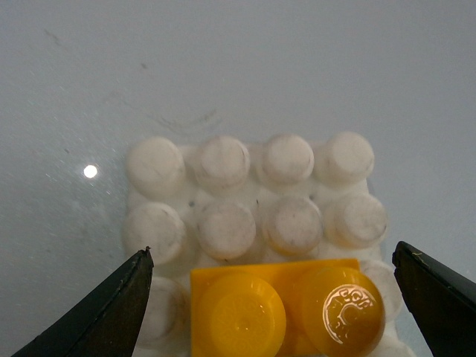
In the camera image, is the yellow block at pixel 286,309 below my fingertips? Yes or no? Yes.
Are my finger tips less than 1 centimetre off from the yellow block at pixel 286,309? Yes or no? No.
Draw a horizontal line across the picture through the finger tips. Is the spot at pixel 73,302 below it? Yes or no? Yes.
